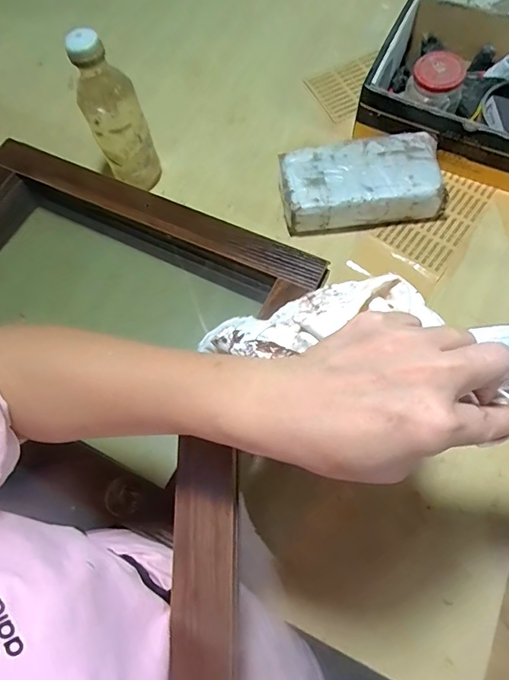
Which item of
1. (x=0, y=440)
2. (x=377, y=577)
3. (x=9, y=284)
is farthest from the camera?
(x=9, y=284)

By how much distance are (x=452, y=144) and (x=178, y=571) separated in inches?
24.11

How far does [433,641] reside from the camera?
431mm

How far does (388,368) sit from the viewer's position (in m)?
0.22

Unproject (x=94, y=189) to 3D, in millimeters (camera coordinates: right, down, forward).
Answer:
(-207, -195, 580)

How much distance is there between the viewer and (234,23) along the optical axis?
2.607ft

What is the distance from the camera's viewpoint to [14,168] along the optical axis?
1.937ft

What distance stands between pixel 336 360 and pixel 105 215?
46.0cm

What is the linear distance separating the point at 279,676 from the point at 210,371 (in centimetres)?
27.4

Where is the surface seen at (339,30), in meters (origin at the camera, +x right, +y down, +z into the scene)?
(0.168, -0.611, 0.883)

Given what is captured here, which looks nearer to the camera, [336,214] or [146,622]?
[146,622]

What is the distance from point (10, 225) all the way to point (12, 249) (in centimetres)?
3.3

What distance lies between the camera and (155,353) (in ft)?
0.89

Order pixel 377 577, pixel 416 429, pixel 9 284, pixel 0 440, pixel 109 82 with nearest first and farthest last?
pixel 416 429
pixel 0 440
pixel 377 577
pixel 109 82
pixel 9 284

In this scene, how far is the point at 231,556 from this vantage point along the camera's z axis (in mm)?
299

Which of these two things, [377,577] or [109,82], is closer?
[377,577]

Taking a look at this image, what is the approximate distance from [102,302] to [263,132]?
1.129 ft

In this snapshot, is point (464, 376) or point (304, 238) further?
point (304, 238)

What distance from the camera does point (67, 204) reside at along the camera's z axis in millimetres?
598

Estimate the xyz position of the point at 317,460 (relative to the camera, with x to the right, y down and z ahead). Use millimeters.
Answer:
(32, 61, 226)

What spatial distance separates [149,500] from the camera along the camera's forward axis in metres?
0.43

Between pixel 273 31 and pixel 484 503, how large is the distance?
86.6cm

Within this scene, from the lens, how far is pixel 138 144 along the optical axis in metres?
0.58
